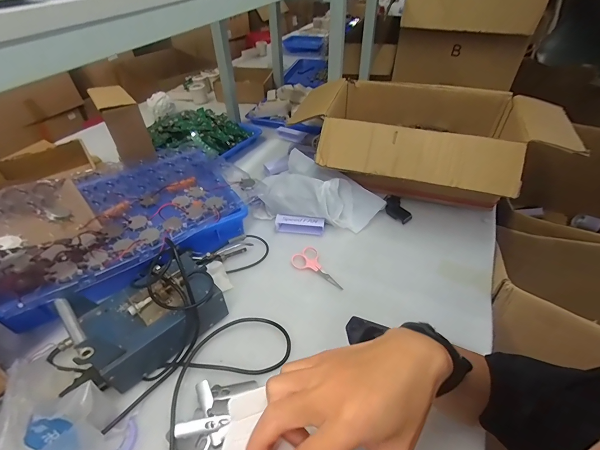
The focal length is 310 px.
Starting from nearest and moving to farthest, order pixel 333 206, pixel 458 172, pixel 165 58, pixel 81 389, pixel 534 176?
pixel 81 389, pixel 458 172, pixel 333 206, pixel 534 176, pixel 165 58

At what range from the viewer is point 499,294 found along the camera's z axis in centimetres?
52.6

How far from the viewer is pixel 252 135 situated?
3.087ft

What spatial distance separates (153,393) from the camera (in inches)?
16.88

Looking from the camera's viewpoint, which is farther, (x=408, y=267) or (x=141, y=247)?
(x=408, y=267)

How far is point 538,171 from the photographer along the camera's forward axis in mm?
1089

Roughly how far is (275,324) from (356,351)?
27.4 cm

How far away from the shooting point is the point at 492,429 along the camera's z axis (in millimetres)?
354

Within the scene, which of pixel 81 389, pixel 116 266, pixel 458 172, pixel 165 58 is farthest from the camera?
pixel 165 58

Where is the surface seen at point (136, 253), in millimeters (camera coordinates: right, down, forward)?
(-263, 45, 504)

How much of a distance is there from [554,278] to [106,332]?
0.90m

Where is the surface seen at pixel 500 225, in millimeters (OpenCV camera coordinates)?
(470, 2, 738)

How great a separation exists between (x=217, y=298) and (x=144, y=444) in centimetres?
19.4

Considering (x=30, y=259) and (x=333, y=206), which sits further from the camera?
(x=333, y=206)

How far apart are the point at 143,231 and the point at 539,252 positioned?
2.721ft

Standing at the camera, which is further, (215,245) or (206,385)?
(215,245)

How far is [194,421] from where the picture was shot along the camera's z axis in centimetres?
39.5

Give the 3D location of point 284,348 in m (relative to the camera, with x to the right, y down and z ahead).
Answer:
(-0.023, 0.185, 0.472)

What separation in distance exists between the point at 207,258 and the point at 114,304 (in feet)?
0.54

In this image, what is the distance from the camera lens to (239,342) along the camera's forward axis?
481 millimetres

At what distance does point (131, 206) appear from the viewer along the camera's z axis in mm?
584

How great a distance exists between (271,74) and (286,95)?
0.22 metres

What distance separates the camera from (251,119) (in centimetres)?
101.9
